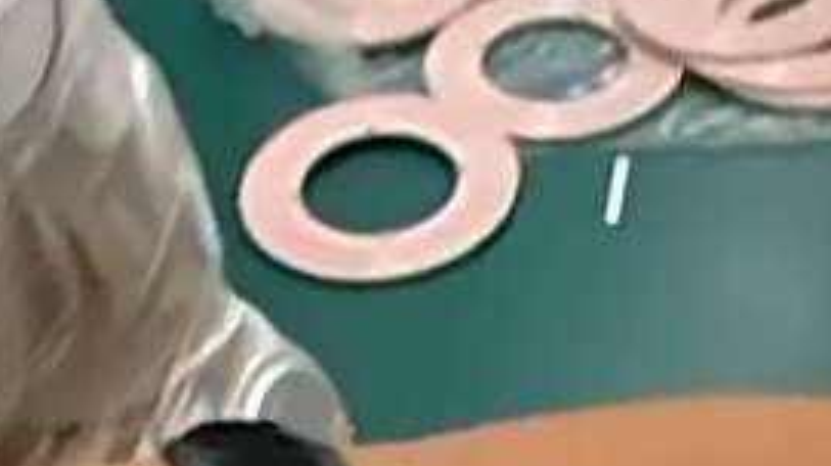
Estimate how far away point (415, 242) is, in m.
0.73
